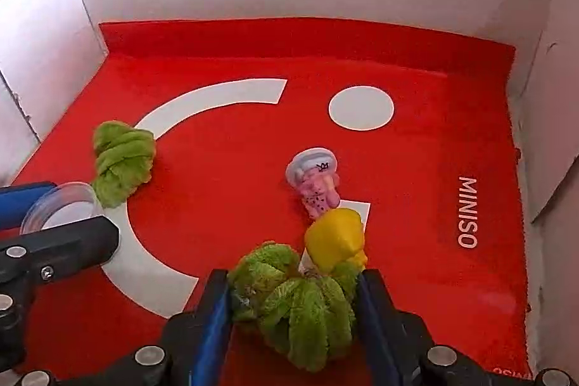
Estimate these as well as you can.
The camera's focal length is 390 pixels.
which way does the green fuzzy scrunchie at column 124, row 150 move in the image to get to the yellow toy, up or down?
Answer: down
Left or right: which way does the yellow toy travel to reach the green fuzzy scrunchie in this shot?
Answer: left
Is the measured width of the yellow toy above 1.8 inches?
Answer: no
